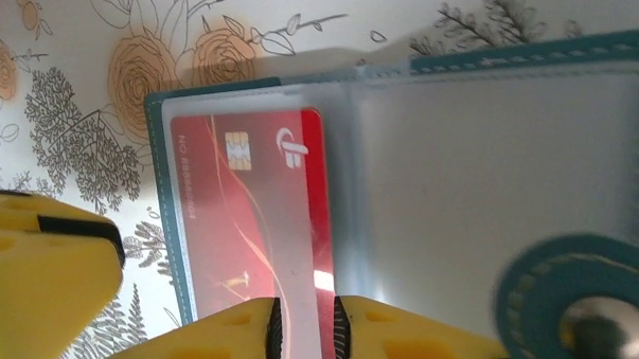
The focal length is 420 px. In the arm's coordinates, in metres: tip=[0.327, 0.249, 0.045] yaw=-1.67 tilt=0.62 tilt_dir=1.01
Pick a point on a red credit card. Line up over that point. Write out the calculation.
Red credit card: pixel (251, 168)
Where the gripper would land: (348, 278)
Gap right in the picture ≈ -0.028 m
Gap up in the picture ≈ 0.028 m
Picture right, in the arm's axes = (cos(yaw), sin(yaw)) = (cos(-1.67), sin(-1.67)) = (-0.099, -0.995)
Picture up, in the arm's axes = (-sin(yaw), cos(yaw)) = (0.995, -0.099)
Move = gap right · picture right + gap up · picture up = -0.028 · (-0.099, -0.995) + 0.028 · (0.995, -0.099) = (0.031, 0.025) m
Goal = tip + move = (0.327, 0.249) + (0.031, 0.025) = (0.358, 0.274) m
Length of the move = √(0.031² + 0.025²) = 0.040 m
Lined up to begin with (within 0.02 m)? 0.040 ≥ 0.02, so no
